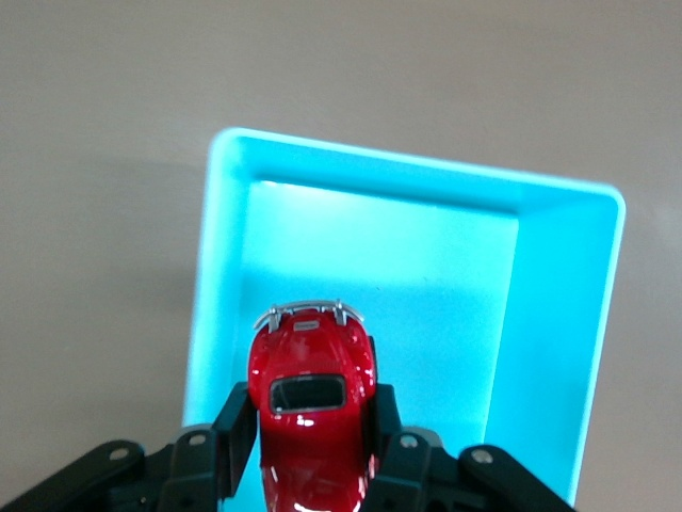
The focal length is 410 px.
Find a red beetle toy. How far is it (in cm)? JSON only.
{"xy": [311, 400], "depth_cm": 13.1}
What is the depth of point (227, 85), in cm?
30.6
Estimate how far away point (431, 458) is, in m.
0.113
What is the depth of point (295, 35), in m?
0.310
